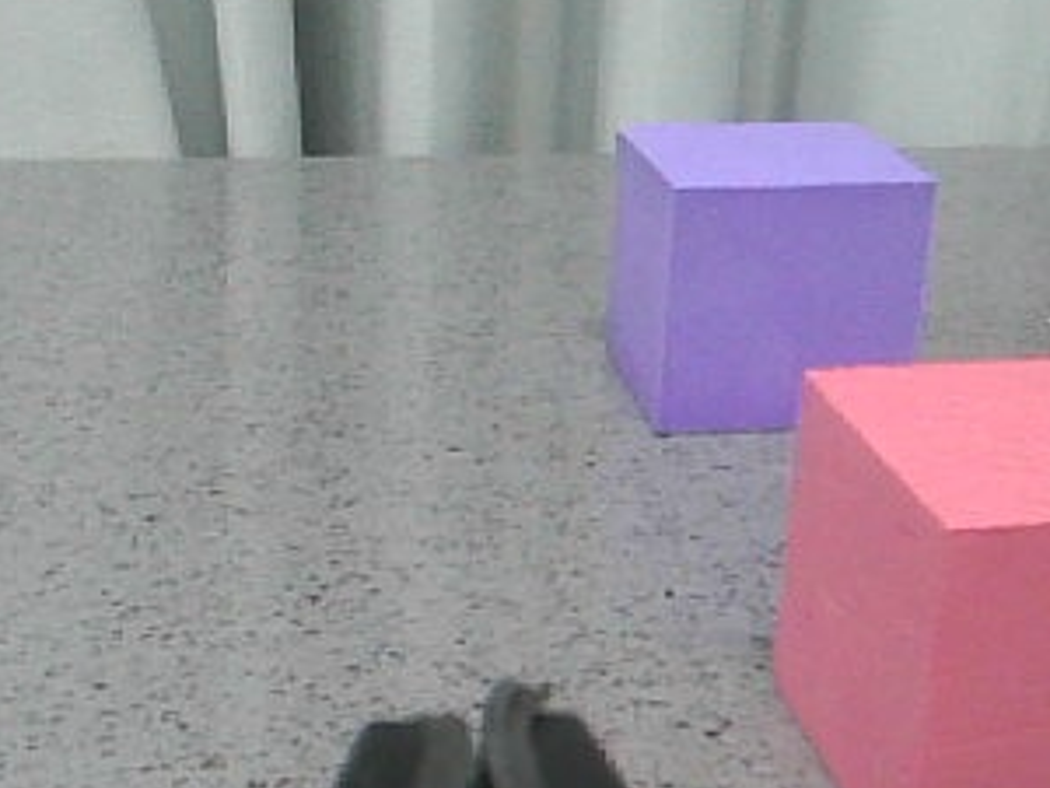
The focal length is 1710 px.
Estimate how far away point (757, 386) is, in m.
0.397
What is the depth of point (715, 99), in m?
0.663
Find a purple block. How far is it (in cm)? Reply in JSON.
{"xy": [771, 243], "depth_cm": 38.4}
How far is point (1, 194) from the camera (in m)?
0.583
